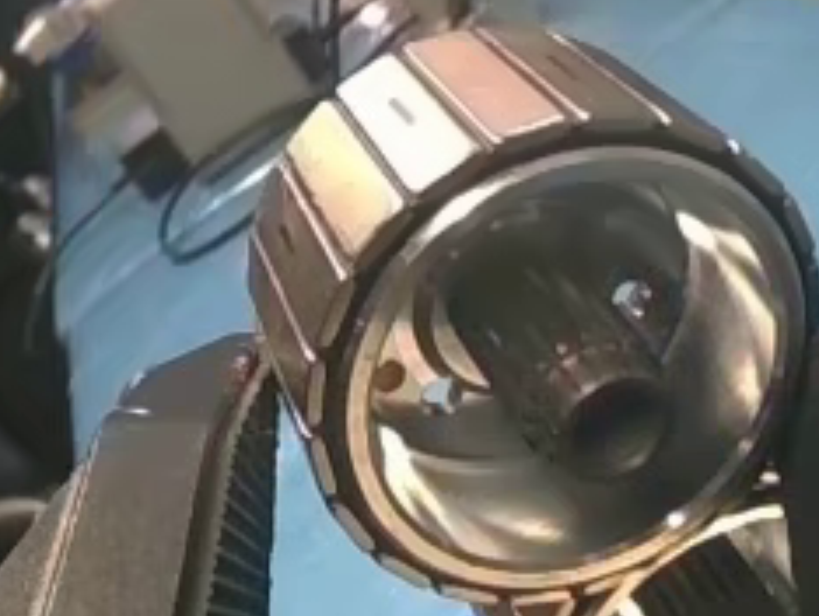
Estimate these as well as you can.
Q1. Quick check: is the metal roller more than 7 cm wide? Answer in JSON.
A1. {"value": false}

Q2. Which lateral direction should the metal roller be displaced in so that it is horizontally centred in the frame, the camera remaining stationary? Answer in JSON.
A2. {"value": "left"}

